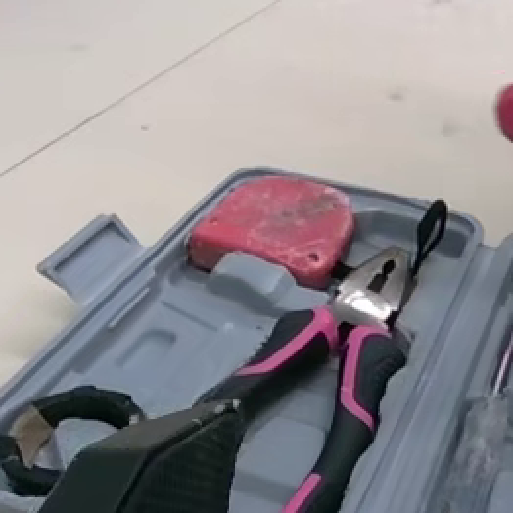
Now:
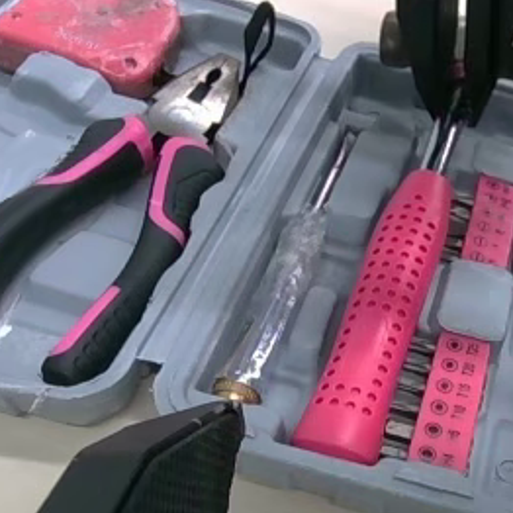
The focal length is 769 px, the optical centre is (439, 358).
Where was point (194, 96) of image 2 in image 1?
[373, 287]
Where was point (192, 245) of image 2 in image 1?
[383, 432]
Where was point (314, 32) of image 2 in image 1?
[476, 223]
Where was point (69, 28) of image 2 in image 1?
[259, 229]
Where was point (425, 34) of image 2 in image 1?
moved
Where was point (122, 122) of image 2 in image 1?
[312, 313]
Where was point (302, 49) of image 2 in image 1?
[466, 239]
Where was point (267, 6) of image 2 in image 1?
[440, 203]
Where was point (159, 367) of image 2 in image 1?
out of view
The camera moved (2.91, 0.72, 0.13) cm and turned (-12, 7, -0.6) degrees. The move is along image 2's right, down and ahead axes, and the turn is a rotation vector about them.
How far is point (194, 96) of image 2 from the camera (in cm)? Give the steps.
In image 1: (373, 287)
Lens distortion: small
Corrected for the turn = (373, 287) rotated by (12, -7, 0.6) degrees = (273, 114)
Disparity in x = 273 − 194 = 79 px
Pixels from centre = 273 − 439 = -166 px
Depth = (focal length × move right − pixels from centre × move ahead) / disparity = (769 × 2.91 − (-166) × 0.13) / 79 = (2237.79 − (-21.58)) / 79 = 2259.37 / 79 = 28.6 cm
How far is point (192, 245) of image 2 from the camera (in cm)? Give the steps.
In image 1: (383, 432)
Lens distortion: small
Corrected for the turn = (383, 432) rotated by (12, -7, 0.6) degrees = (287, 269)
Disparity in x = 287 − 192 = 95 px
Pixels from centre = 287 − 439 = -152 px
Depth = (focal length × move right − pixels from centre × move ahead) / disparity = (769 × 2.91 − (-152) × 0.13) / 95 = (2237.79 − (-19.76)) / 95 = 2257.55 / 95 = 23.8 cm
